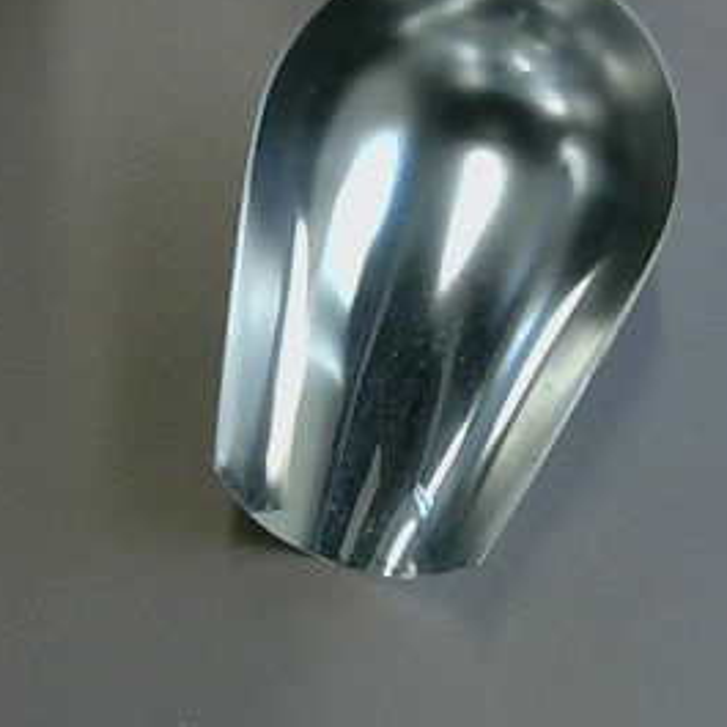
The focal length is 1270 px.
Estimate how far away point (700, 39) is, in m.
0.337
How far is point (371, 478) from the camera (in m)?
0.305
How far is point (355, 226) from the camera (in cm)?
30.4
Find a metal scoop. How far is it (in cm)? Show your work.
Position in the image: (459, 196)
Endpoints: (259, 122), (672, 181)
Size in pixels = √((672 − 259)² + (181 − 122)²) = 417 px
Actual size ≈ 9.6 cm
Distance = focal length × actual size ÷ size in pixels = 1270 × 9.6 ÷ 417 = 29.2 cm
